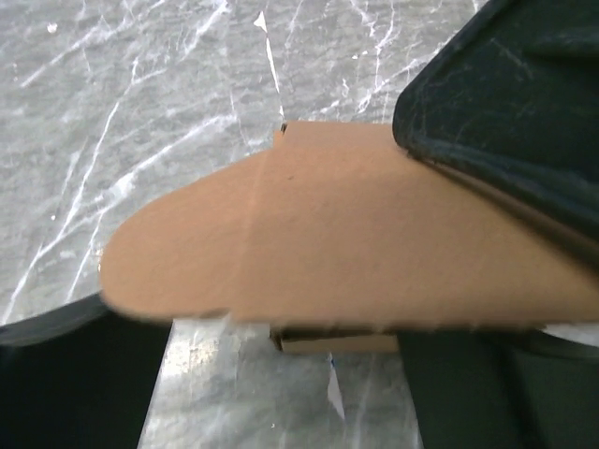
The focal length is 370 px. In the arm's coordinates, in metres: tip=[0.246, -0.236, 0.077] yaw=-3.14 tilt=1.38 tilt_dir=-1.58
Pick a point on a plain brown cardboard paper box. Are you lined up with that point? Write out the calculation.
Plain brown cardboard paper box: at (328, 229)
Going straight down, the gripper lands at: (283, 270)
Error right in the picture ≈ 0.007 m
Error up in the picture ≈ -0.022 m, ignoring height (the point only appears above the landing spot because of the viewpoint)
Picture right, in the arm's axes = (cos(yaw), sin(yaw)) = (cos(-3.14), sin(-3.14)) = (-1.000, -0.002)
Picture up, in the arm's axes = (-sin(yaw), cos(yaw)) = (0.002, -1.000)
Move = error right × picture right + error up × picture up = 0.007 × (-1.000, -0.002) + (-0.022) × (0.002, -1.000) = (-0.007, 0.022) m
New position = tip + move = (0.246, -0.236) + (-0.007, 0.022) = (0.239, -0.214) m
Length of the move = √((-0.007)² + 0.022²) = 0.023 m
Lined up (within 0.02 m)? 0.023 ≥ 0.02, so no
